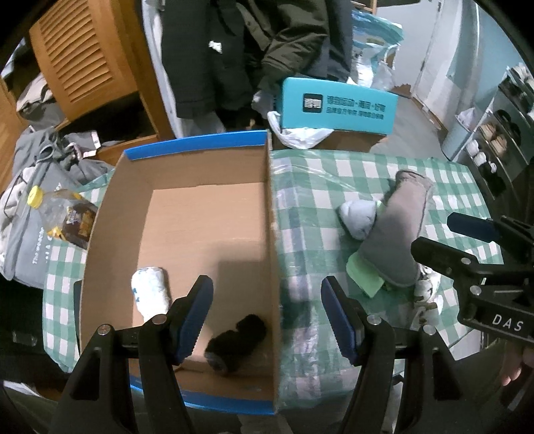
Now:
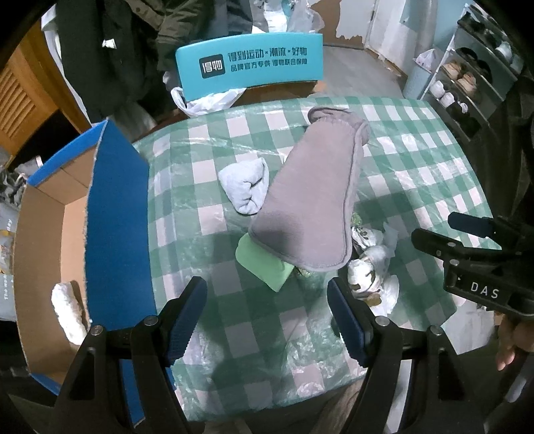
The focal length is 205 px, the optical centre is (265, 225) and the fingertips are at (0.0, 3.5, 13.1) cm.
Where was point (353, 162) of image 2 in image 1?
[424, 214]
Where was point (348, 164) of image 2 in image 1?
[421, 215]
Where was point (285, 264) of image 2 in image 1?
[379, 279]
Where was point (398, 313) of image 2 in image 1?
[438, 323]
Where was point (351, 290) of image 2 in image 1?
[416, 300]
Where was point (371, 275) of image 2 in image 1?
[430, 291]
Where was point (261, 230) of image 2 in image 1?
[371, 253]
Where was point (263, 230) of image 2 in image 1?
[372, 253]
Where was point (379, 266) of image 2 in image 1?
[435, 286]
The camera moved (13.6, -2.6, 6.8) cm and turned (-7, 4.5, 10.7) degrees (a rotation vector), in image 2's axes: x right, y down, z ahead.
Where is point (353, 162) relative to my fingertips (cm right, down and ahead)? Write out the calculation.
Match in image 1: (424, 214)
Lens distortion: too large to triangulate
Estimated depth ≈ 21.9 cm
Right of the camera ≈ 10.4 cm
Down from the camera ≈ -7.4 cm
From the fingertips = (right, down, depth) − fingertips = (10.4, -7.4, 21.9) − (0.0, 3.5, 13.1) = (10.4, -10.9, 8.8) cm
Between the fingers? no
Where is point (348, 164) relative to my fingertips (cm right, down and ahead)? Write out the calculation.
Match in image 1: (421, 215)
Lens distortion: too large to triangulate
Estimated depth ≈ 22.0 cm
Right of the camera ≈ 9.7 cm
Down from the camera ≈ -7.2 cm
From the fingertips = (right, down, depth) − fingertips = (9.7, -7.2, 22.0) − (0.0, 3.5, 13.1) = (9.7, -10.7, 8.9) cm
Between the fingers? no
